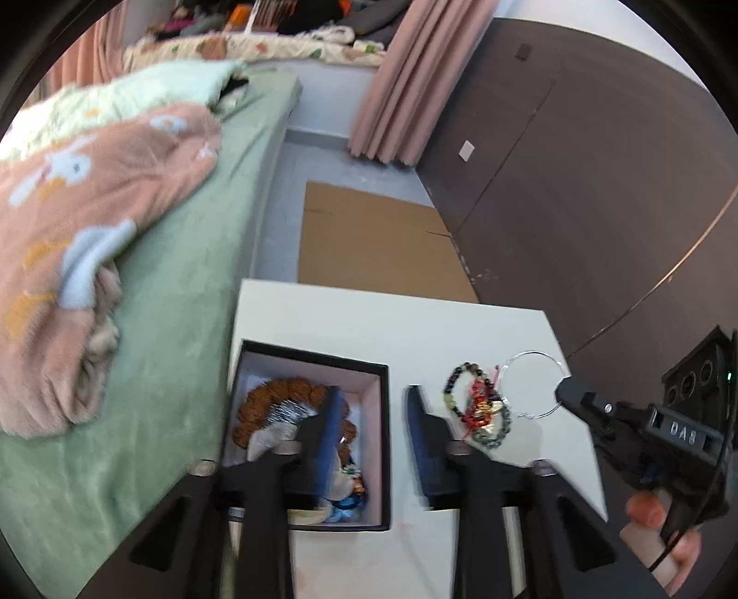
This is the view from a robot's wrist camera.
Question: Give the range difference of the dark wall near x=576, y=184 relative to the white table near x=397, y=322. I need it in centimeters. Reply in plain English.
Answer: The depth of the dark wall near x=576, y=184 minus the depth of the white table near x=397, y=322 comes out to 30.7cm.

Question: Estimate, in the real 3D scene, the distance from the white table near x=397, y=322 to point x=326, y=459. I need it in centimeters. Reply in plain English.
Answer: The actual distance between the white table near x=397, y=322 and point x=326, y=459 is close to 22.9cm.

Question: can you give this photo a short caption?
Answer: grippers over a table of bracelets beside a bed

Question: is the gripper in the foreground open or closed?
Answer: open

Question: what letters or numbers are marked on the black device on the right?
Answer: it looks like "DA8"

